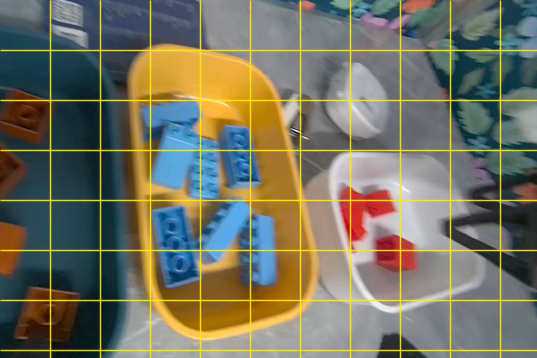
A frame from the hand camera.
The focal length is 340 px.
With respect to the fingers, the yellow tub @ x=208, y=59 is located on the left.
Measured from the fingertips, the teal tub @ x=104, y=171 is 20.7 centimetres away.
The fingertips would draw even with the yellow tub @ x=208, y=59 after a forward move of 28.7 centimetres.
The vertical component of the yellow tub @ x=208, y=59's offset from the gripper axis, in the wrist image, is 2.0 centimetres up.
